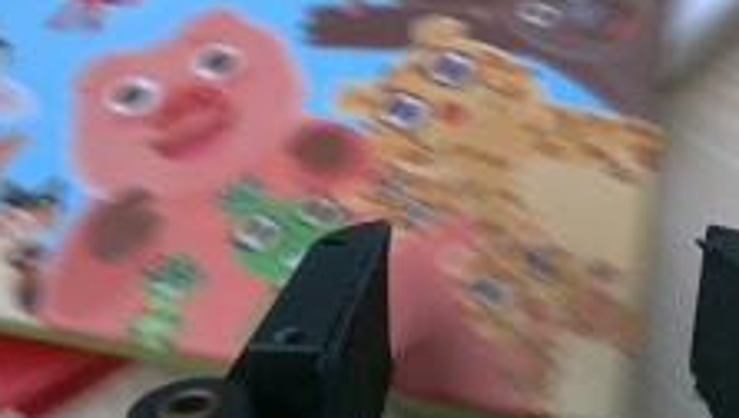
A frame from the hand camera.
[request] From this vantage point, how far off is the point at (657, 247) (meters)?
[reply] It's 0.141 m away.
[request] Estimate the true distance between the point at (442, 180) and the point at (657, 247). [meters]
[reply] Around 0.059 m, point to point.
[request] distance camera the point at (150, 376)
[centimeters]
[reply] The point at (150, 376) sits about 15.2 cm away.
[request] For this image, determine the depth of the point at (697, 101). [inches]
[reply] Close to 6.3 in.
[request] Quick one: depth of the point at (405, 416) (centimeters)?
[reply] Approximately 13.3 cm.
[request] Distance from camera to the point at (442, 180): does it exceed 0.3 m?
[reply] no
